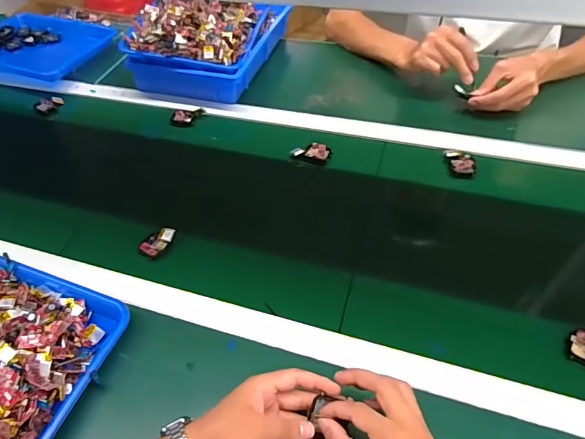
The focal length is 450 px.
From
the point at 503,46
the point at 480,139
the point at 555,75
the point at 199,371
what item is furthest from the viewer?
the point at 503,46

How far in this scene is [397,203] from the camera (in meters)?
1.139

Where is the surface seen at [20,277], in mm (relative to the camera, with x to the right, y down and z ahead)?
(-359, 75, 536)

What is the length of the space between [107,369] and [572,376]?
52.0 cm

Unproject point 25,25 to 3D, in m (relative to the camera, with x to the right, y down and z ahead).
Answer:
(-0.637, -0.459, 1.025)

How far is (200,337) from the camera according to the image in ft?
1.683

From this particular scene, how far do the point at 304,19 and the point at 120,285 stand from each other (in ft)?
6.292

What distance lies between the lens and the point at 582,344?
53.9cm

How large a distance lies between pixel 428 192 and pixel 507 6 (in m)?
0.859

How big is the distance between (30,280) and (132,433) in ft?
0.818

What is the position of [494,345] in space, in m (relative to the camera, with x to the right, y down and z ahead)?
(0.241, 0.157, 0.578)

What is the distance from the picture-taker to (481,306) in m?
0.598

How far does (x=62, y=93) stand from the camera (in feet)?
2.870

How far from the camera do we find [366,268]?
1.159 meters

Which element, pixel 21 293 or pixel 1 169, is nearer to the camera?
pixel 21 293

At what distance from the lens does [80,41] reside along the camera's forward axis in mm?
1028

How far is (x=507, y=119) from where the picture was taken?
849 mm

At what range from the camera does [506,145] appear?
0.781m

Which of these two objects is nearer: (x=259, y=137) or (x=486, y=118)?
(x=486, y=118)

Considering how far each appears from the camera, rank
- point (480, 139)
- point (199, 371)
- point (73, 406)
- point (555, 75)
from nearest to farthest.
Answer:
point (73, 406)
point (199, 371)
point (480, 139)
point (555, 75)

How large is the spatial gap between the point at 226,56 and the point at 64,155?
0.391 m

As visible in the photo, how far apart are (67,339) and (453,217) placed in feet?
2.941

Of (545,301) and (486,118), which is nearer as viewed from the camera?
(486,118)
